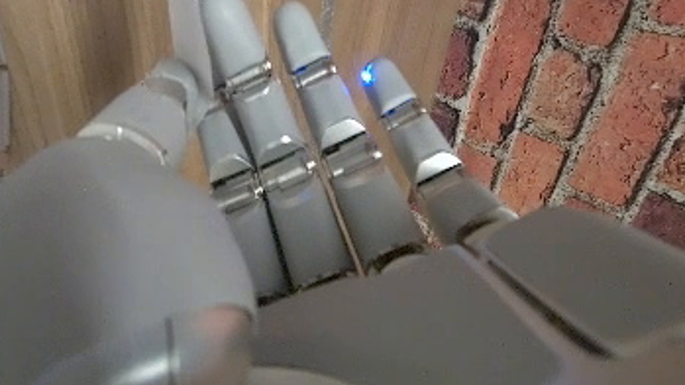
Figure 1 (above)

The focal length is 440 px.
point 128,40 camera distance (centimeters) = 25.8
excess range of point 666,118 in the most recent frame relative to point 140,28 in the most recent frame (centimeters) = 26.6
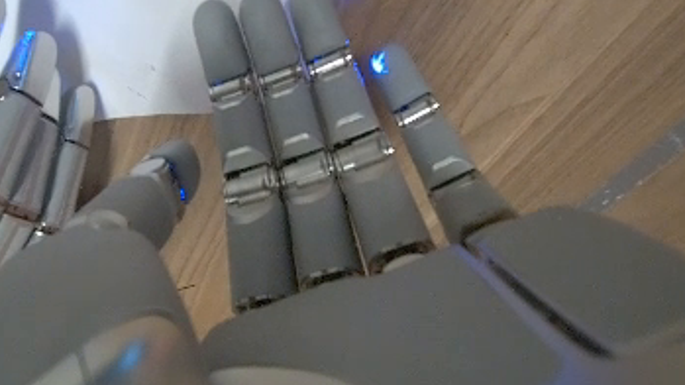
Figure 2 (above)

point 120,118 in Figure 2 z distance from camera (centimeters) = 19.8
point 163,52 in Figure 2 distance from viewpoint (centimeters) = 18.0
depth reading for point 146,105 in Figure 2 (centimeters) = 19.5
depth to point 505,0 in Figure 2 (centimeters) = 19.6
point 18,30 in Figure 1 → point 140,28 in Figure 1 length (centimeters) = 7.5
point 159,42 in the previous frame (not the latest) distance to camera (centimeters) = 27.5
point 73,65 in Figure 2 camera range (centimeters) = 17.5
